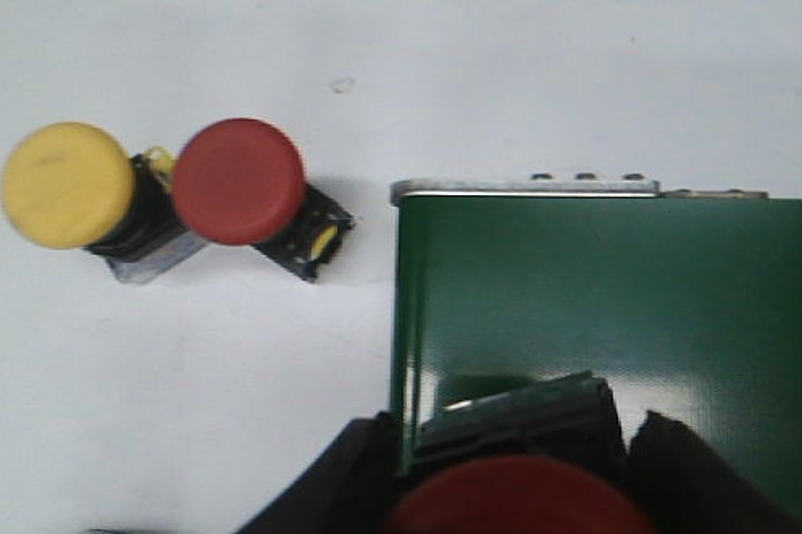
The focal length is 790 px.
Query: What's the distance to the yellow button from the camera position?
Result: ~232 mm
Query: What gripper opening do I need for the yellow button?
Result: ~37 mm
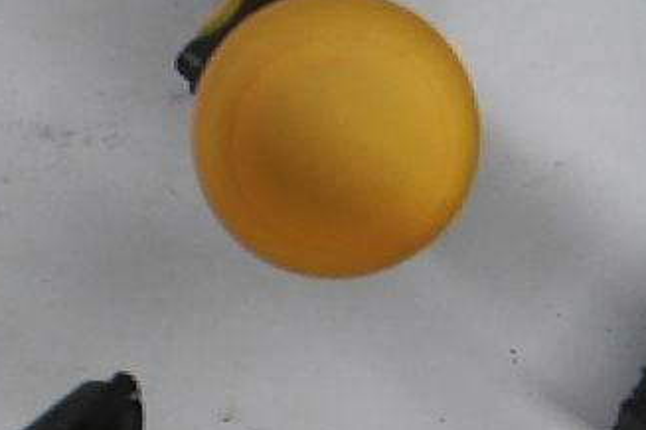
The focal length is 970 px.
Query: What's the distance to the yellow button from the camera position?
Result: ~124 mm
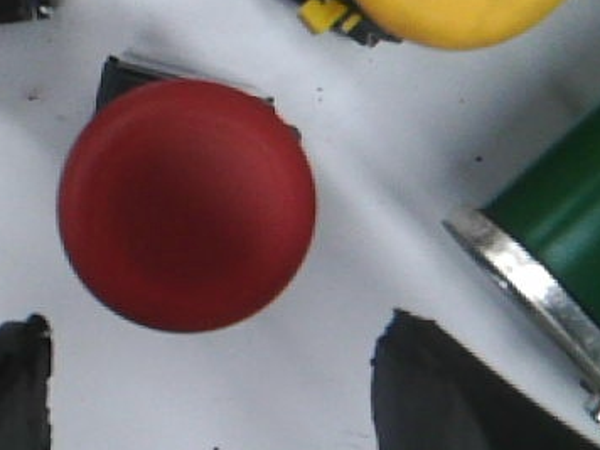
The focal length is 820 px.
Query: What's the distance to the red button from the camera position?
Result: ~120 mm
